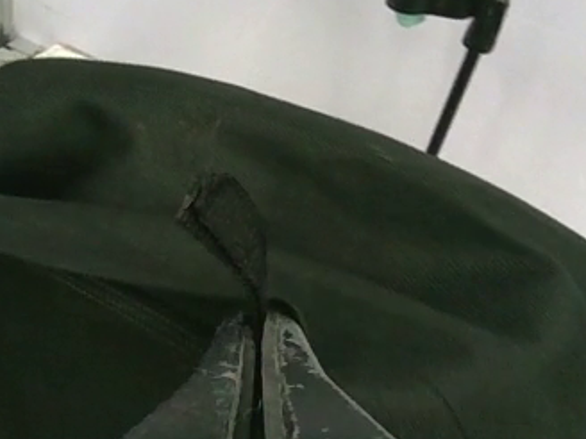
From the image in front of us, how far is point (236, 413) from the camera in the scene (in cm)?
9.3

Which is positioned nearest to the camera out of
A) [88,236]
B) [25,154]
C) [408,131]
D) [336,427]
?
[336,427]

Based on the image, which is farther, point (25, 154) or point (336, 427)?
point (25, 154)

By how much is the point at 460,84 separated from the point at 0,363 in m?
0.398

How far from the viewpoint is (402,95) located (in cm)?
74.8

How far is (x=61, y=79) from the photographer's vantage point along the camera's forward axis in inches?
8.00

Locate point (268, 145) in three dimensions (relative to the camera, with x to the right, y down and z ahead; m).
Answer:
(-0.006, -0.018, 0.187)

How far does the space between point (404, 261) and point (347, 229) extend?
1.6 centimetres

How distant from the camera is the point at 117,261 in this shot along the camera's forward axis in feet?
0.569

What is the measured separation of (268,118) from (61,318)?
7.3cm

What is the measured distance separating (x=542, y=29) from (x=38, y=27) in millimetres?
562

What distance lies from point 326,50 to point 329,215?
0.590 m

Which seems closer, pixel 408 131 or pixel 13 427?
pixel 13 427

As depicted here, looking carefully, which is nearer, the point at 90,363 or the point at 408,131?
the point at 90,363

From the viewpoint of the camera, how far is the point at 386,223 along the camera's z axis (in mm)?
184

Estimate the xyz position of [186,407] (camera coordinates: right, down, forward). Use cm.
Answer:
(-1.3, 2.3, 9.3)

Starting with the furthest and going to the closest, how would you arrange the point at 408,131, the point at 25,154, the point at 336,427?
the point at 408,131 > the point at 25,154 > the point at 336,427

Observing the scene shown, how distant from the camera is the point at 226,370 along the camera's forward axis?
4.23 inches

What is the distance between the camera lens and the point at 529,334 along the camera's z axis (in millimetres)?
183

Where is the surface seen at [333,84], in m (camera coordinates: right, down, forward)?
(0.039, -0.134, 0.774)

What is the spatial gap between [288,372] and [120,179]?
0.102 meters

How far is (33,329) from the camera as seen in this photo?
19.8cm

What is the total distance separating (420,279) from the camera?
0.185 metres
